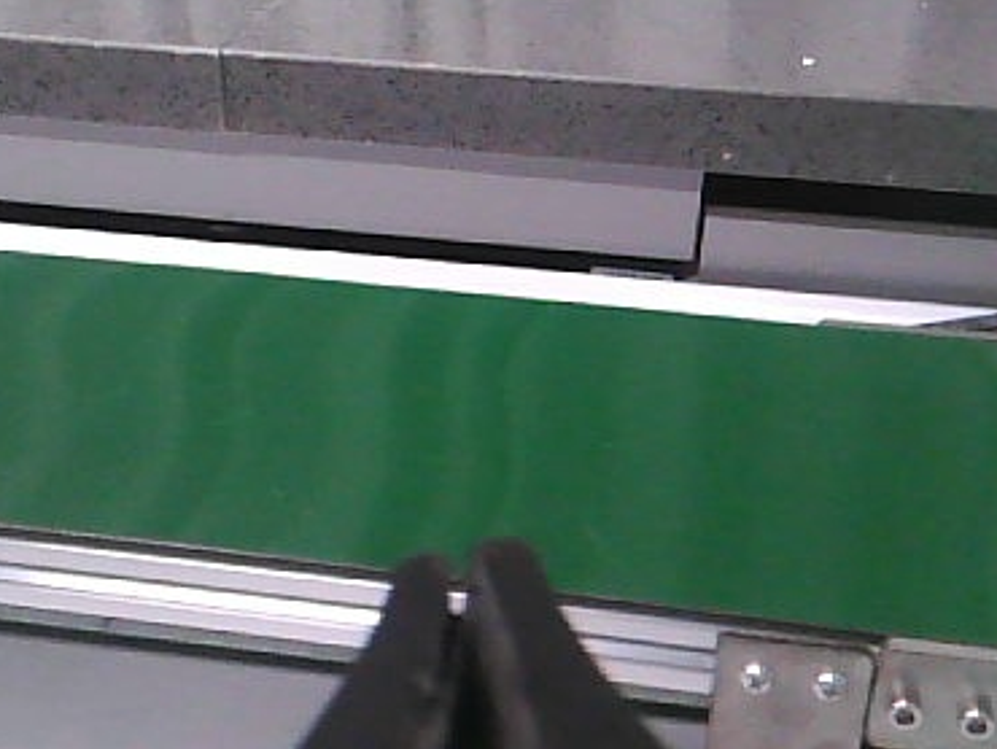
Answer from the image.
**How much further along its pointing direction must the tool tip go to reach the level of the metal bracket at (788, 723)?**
0.148 metres.

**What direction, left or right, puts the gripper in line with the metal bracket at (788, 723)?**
Right.

